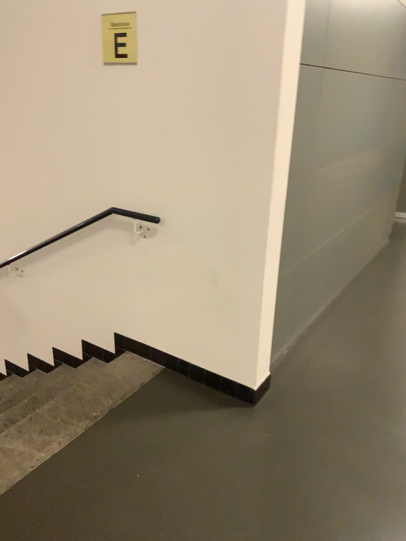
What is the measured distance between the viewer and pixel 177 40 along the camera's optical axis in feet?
6.35

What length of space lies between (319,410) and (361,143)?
1826mm

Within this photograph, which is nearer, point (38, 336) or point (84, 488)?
point (84, 488)

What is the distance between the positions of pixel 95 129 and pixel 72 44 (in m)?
0.42

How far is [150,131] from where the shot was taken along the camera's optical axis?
2.14 metres

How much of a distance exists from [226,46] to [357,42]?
134cm

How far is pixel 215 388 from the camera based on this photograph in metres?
2.38

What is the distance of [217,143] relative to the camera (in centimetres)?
197

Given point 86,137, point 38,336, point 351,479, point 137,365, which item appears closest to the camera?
point 351,479

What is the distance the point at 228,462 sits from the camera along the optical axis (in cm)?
192

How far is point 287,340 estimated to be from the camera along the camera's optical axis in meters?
2.72

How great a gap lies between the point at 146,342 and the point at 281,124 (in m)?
1.44

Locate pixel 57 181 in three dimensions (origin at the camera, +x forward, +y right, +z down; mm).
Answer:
(2627, -847, -484)

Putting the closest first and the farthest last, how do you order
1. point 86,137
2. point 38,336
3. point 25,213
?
point 86,137 → point 25,213 → point 38,336

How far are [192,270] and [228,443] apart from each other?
32.6 inches

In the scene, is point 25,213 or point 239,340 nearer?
point 239,340

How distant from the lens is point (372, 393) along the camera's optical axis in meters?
2.40

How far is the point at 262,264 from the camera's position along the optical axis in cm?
202

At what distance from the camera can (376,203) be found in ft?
12.9

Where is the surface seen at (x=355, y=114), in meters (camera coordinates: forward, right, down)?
(2.86, 0.97, -0.96)

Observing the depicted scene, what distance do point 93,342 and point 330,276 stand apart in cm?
167

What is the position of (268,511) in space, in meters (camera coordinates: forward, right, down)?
(1.70, 0.25, 0.93)
